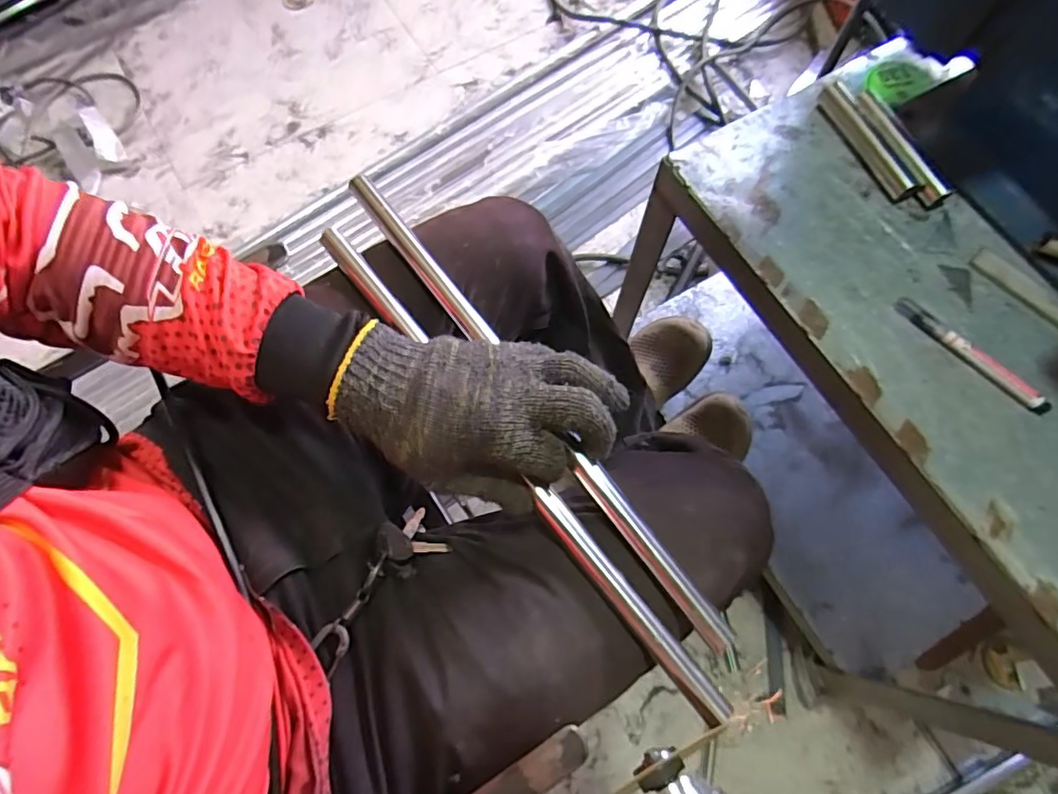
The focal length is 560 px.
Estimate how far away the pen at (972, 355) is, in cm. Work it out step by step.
Edges: (898, 300), (1048, 411)
Real size parallel to the image plane ≈ 15.2 cm
Size in the image = sqrt((1048 - 898)^2 + (411 - 300)^2) = 187 px
Depth = focal length * real size / size in the image = 560 * 15.2 / 187 = 45.5 cm
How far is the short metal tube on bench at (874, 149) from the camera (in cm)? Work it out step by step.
Edges: (823, 86), (908, 198)
Real size parallel to the image plane ≈ 13.1 cm
Size in the image = sqrt((908 - 823)^2 + (198 - 86)^2) = 141 px
Depth = focal length * real size / size in the image = 560 * 13.1 / 141 = 52.0 cm
